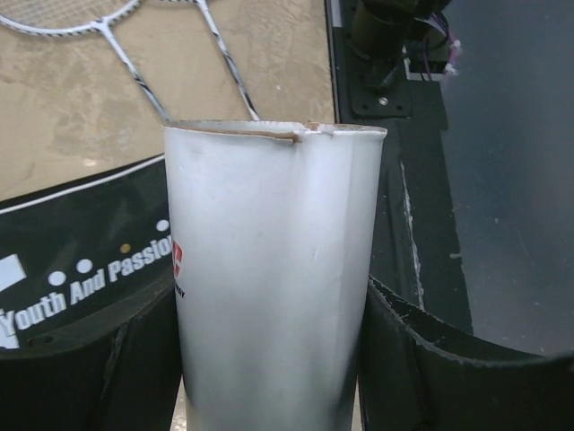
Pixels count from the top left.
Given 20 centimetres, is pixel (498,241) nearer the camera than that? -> No
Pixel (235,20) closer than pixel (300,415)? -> No
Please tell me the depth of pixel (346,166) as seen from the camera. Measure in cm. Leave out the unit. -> 8.2
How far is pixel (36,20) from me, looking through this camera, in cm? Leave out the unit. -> 38.8
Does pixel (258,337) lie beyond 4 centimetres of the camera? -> Yes
